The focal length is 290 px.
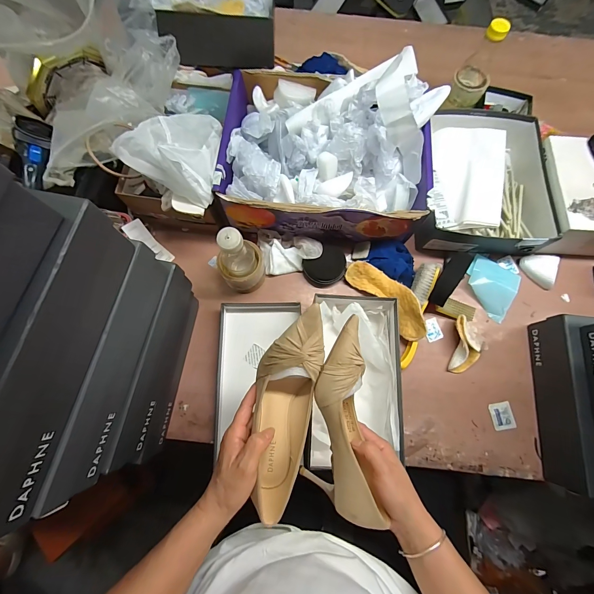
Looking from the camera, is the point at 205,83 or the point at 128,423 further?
the point at 205,83

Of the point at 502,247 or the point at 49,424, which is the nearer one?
the point at 49,424

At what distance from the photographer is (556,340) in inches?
21.66

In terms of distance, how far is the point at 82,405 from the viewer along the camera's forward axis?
0.317 metres

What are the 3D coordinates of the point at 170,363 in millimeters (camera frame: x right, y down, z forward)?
(-220, 116, 512)

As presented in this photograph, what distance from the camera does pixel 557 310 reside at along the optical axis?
62.1 cm

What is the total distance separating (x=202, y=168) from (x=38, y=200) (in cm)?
31.9

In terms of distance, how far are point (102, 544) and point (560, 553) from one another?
1.377 metres

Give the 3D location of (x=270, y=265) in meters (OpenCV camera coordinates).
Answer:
(-0.057, -0.067, 0.632)

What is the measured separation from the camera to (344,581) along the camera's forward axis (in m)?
0.284

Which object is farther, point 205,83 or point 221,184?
point 205,83

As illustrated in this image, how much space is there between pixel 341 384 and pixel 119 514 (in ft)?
3.729

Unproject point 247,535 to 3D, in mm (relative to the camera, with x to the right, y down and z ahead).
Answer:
(-65, 314, 387)

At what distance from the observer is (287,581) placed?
0.275 meters

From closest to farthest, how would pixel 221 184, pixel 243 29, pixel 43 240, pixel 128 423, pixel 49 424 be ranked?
1. pixel 43 240
2. pixel 49 424
3. pixel 128 423
4. pixel 221 184
5. pixel 243 29

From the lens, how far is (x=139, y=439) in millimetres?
452

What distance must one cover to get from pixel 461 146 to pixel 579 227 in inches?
11.65

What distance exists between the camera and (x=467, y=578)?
30.8 centimetres

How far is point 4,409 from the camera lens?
229mm

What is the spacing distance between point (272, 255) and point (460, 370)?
1.463ft

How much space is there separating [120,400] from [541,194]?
86.8 centimetres

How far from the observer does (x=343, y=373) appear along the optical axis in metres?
0.355

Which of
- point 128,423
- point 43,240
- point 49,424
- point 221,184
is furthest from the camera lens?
point 221,184
